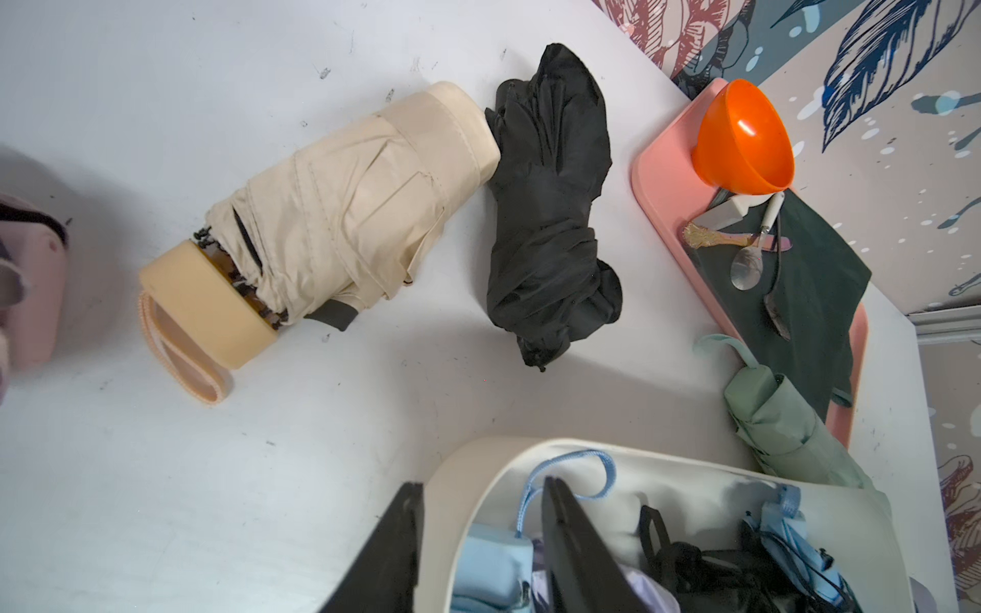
What is the vertical displacement of the black umbrella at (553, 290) from the gripper axis in the gripper frame?

0.7 centimetres up

How far is the pink tray at (672, 194) in front of your fingers, counting only the direction they point?

29.3 centimetres

How far forward must the end effector still travel before its fingertips draw level with the black umbrella?

10.9 centimetres

left/right distance from the fingertips to the black umbrella

3.8 centimetres right

to reach the pink tray at (672, 194) do the jaws go right? (yes/no)

yes

